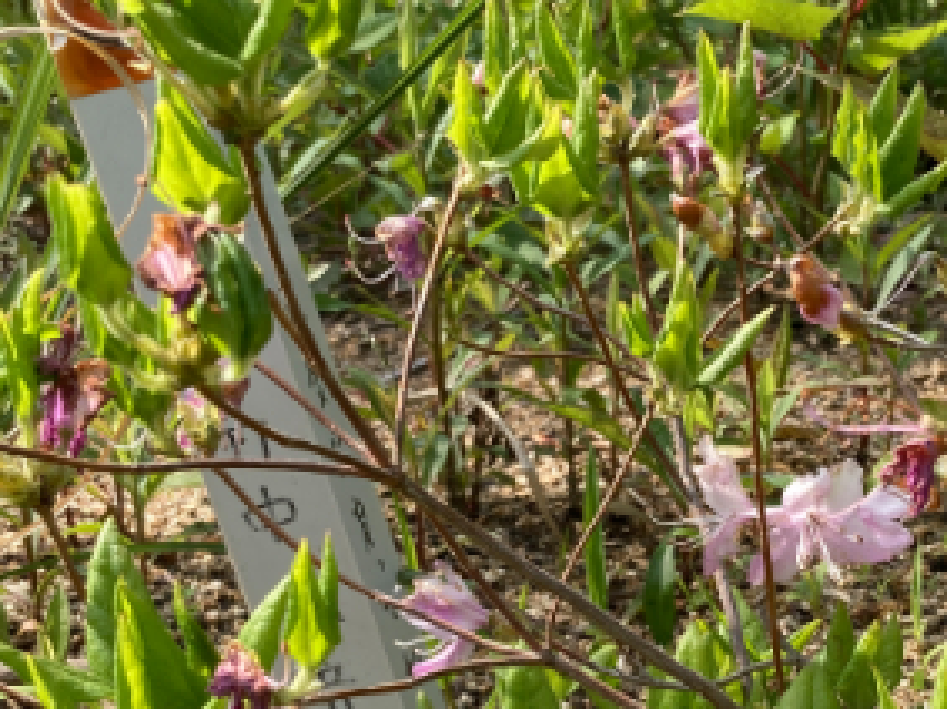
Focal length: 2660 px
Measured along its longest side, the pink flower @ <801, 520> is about 4.0cm.
